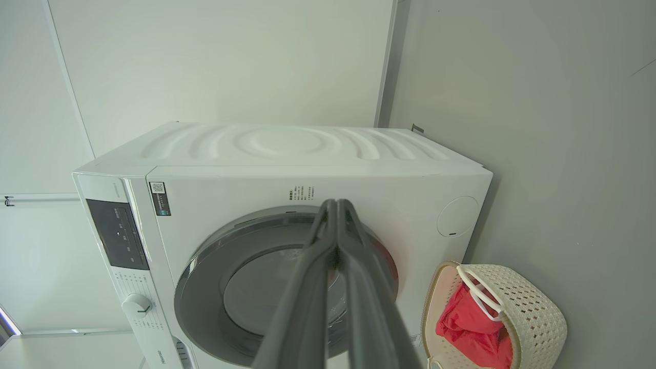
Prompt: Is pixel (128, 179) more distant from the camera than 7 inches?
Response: Yes

